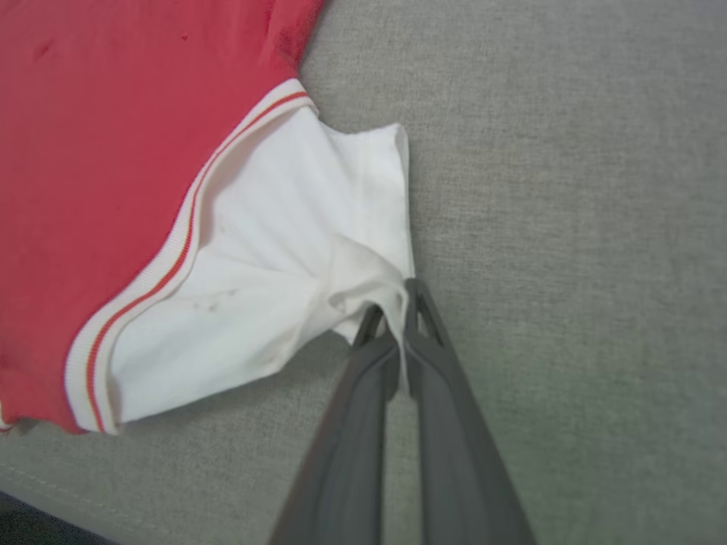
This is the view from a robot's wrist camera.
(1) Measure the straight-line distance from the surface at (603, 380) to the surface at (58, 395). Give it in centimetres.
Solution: 19.4 cm
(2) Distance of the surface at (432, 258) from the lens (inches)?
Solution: 5.3 in
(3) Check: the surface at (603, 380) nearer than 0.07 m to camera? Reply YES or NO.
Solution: NO
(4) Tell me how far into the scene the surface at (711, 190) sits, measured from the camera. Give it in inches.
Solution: 4.7 in
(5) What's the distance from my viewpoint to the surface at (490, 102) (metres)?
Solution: 0.150 m
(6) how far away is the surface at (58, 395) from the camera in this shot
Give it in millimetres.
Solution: 147 mm
